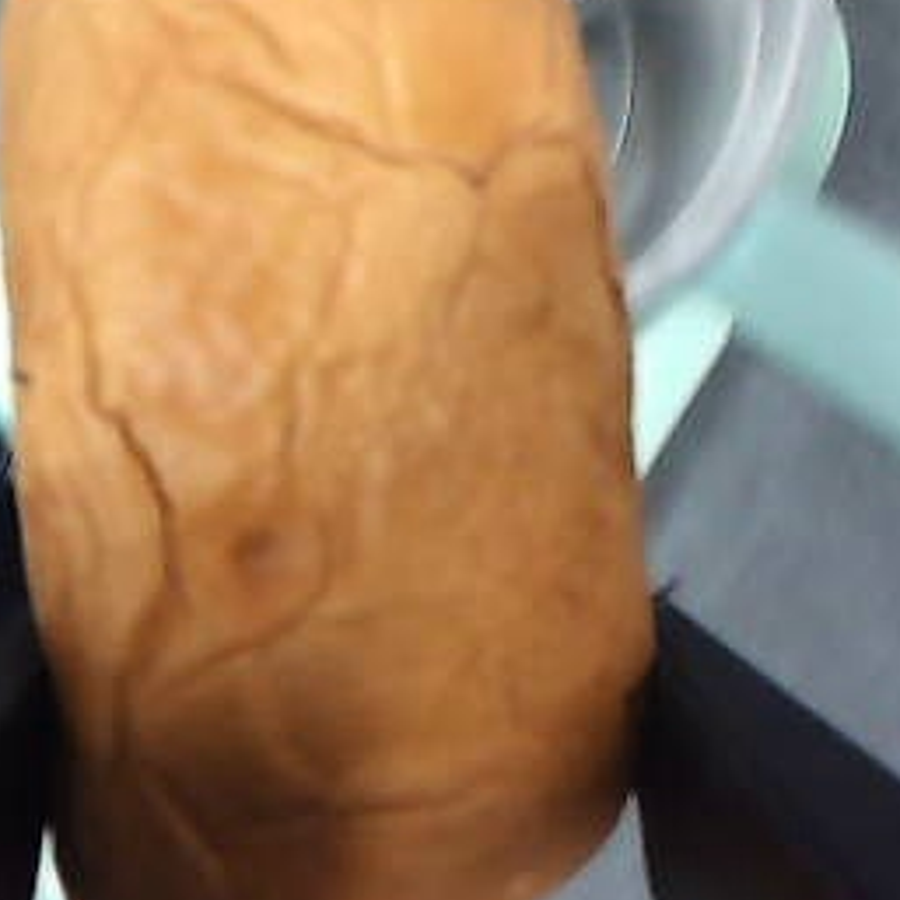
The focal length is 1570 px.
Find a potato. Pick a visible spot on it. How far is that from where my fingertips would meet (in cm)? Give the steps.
Where the fingertips would meet: pixel (348, 657), depth ≈ 12.3 cm
Potato: pixel (327, 393), depth ≈ 10.2 cm
Forward = object depth - fingertip depth = 10.2 - 12.3 = -2.1 cm
Right of the fingertips ≈ -0.2 cm
Down from the fingertips ≈ -2.2 cm
Distance = √(forward² + right² + down²) = √((-2.1)² + (-0.2)² + (-2.2)²) = 3.0 cm
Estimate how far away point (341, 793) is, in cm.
10.1
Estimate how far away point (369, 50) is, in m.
0.11
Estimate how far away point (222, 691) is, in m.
0.10
